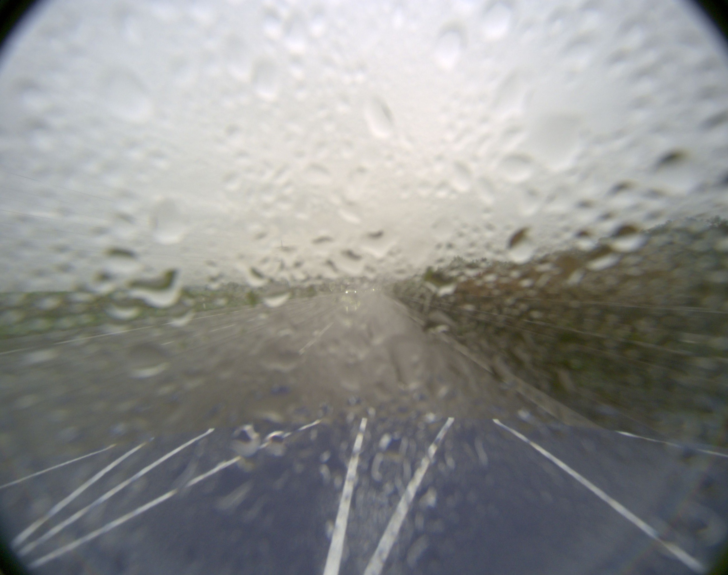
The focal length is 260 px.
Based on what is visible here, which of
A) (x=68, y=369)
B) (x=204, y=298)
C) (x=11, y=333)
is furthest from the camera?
(x=204, y=298)

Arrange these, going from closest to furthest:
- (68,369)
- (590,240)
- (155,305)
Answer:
(68,369)
(155,305)
(590,240)

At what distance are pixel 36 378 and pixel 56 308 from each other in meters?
14.0

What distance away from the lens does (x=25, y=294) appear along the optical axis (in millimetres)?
15266

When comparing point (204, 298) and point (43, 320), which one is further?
point (204, 298)

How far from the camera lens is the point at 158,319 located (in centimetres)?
1631

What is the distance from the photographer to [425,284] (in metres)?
14.4

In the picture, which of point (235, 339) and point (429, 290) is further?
point (429, 290)

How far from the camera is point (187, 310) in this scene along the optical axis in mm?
20785

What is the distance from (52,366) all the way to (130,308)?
1528 cm

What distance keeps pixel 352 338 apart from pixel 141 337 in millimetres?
8294

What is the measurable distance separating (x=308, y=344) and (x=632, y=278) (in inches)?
280

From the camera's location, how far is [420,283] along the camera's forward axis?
15764 millimetres

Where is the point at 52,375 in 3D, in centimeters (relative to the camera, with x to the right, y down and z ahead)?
(-658, 179, 537)

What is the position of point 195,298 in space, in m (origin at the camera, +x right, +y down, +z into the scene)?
(-17.22, 0.84, 25.93)

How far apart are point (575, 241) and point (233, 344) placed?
46695 mm

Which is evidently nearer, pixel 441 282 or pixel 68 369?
pixel 68 369

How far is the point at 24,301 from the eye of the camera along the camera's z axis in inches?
548

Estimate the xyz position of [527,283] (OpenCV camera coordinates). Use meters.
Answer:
(4.17, -0.19, 6.56)

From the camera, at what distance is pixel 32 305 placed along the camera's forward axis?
1375 cm

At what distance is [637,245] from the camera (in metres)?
29.3

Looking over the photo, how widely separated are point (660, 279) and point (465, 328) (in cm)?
769

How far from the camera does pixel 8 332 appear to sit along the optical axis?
10.9m
